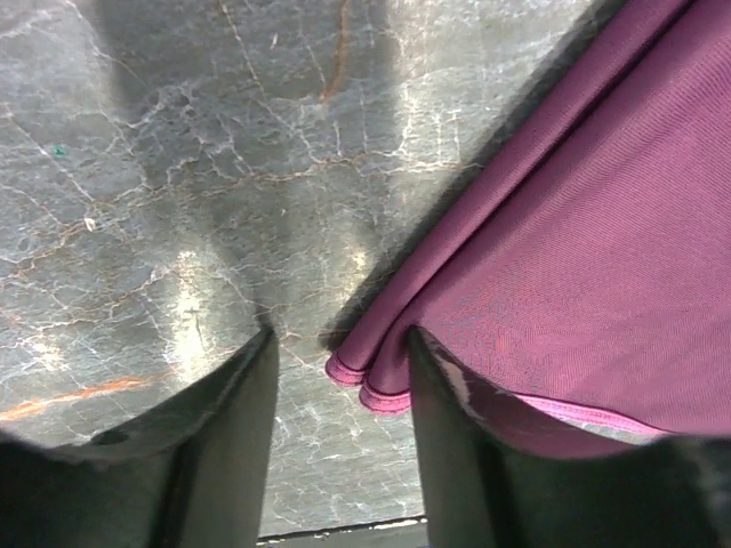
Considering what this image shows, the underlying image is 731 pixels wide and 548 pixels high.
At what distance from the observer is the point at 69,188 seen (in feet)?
0.330

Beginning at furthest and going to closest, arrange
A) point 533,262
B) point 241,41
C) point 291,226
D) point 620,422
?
point 620,422
point 533,262
point 291,226
point 241,41

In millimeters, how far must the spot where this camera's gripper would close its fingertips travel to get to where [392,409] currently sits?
45

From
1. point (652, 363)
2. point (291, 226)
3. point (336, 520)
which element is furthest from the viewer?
point (336, 520)

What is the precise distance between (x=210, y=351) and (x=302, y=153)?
7.3 cm

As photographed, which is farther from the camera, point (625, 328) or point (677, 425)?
point (677, 425)

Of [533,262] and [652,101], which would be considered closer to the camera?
[652,101]

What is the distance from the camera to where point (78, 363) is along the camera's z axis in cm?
14.1

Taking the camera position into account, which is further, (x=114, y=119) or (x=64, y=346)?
(x=64, y=346)

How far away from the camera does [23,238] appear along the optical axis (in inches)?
4.20

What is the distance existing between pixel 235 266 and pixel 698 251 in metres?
0.135

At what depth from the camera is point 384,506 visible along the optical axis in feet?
0.900

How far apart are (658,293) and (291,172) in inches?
4.96

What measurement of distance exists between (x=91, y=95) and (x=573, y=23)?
9.2 centimetres

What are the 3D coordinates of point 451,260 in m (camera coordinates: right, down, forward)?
(0.023, -0.004, 0.134)

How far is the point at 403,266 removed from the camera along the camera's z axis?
0.136 metres

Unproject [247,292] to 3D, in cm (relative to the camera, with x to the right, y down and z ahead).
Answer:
(-3.2, 0.5, 13.3)

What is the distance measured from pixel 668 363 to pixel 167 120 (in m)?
0.201

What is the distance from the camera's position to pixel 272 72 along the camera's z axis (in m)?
0.092

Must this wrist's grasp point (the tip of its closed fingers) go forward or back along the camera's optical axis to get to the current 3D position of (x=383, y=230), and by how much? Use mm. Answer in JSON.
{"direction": "back", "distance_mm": 23}

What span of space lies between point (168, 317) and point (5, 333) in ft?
0.139

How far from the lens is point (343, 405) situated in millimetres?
186

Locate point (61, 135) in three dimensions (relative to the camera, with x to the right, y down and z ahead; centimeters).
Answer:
(-5.9, -2.7, 9.2)

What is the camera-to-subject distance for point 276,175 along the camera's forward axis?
4.26 inches

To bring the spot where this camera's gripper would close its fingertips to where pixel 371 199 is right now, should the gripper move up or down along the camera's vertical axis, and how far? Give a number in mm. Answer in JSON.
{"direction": "up", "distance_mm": 37}

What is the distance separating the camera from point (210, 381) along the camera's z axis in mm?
98

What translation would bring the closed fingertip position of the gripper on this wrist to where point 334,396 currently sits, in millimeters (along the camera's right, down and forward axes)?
(-4, 26, 31)
